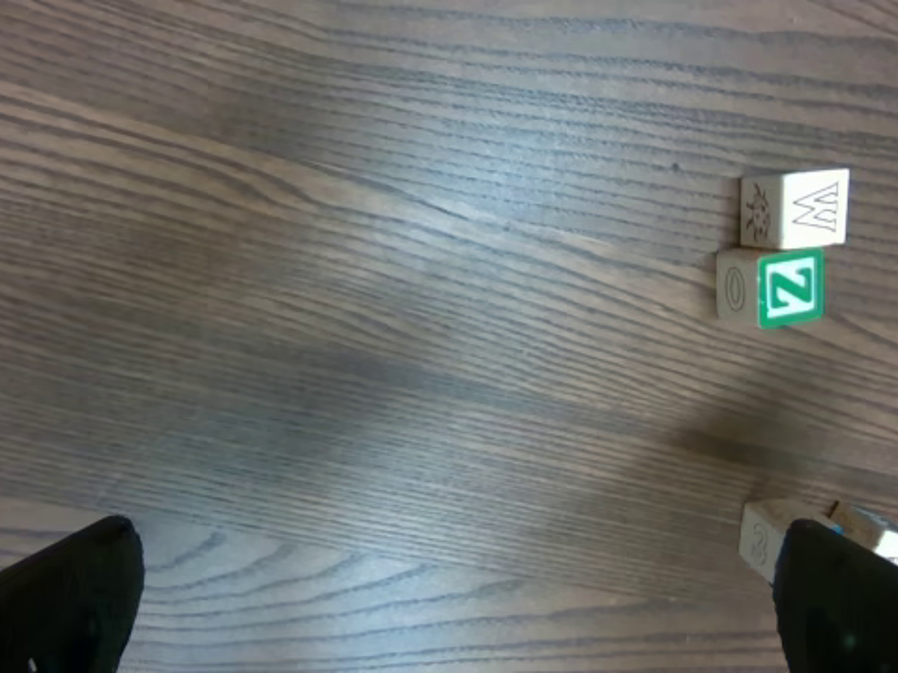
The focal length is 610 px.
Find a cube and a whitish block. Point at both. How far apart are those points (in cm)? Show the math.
Cube: at (769, 281), depth: about 24.7 cm
Whitish block: at (794, 202), depth: about 24.2 cm
Gap in the image plane: about 3.2 cm
Depth gap = 24.7 - 24.2 = 0.5 cm
Total distance = sqrt(gap in the image plane^2 + depth gap^2) = sqrt(3.2^2 + 0.5^2) = 3.2 cm
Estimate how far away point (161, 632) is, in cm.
27.1
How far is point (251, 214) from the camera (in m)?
0.239
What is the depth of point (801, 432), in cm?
30.1
